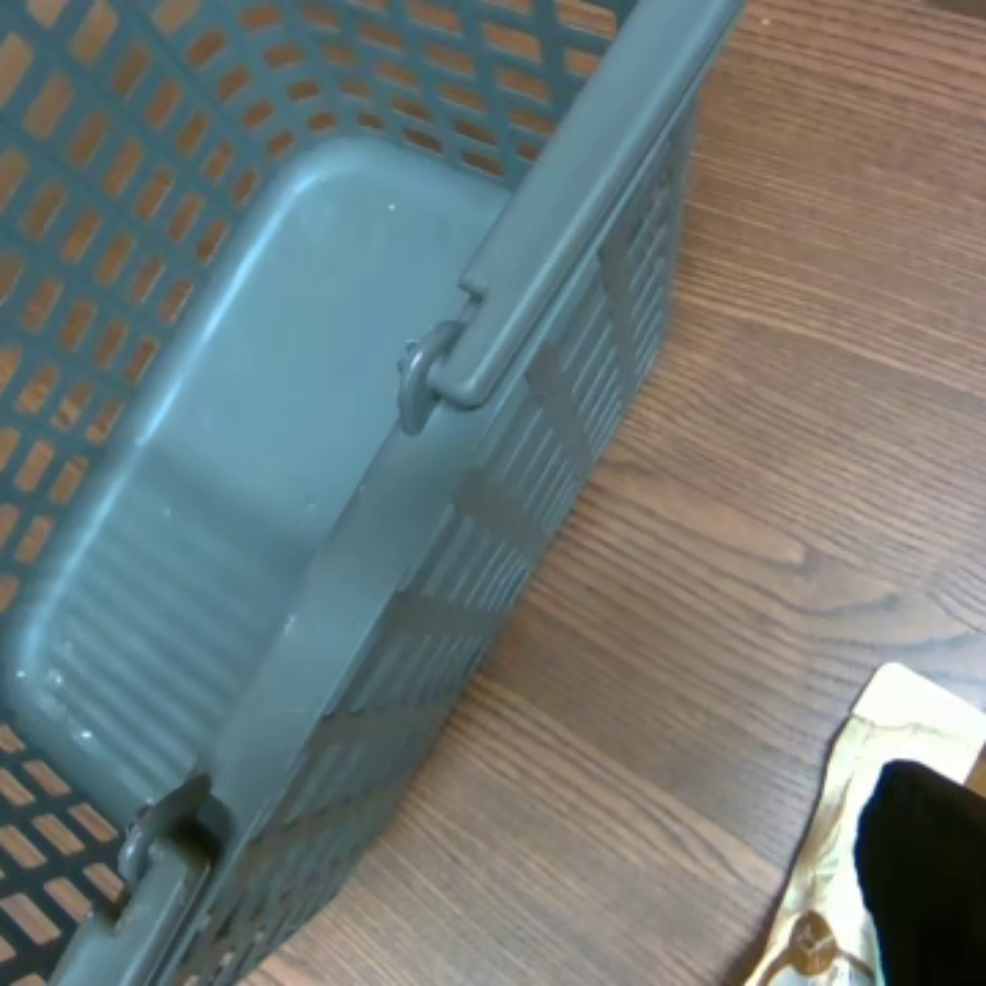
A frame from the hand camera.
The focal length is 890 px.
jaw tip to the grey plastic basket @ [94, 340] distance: 39 cm.
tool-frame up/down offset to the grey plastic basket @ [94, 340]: Down by 5 cm.
